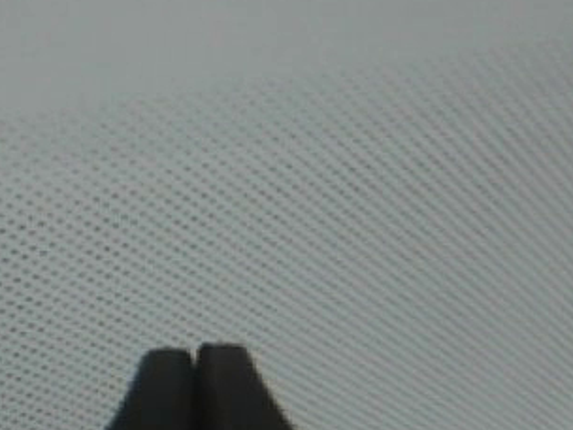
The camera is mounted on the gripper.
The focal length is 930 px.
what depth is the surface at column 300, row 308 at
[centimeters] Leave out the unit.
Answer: 23.2
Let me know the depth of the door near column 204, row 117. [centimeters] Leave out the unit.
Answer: 19.2
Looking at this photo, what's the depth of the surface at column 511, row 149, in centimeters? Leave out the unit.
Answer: 23.4
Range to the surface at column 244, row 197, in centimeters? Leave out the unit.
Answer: 20.8
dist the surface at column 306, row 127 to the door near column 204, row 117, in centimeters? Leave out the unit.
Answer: 2.5
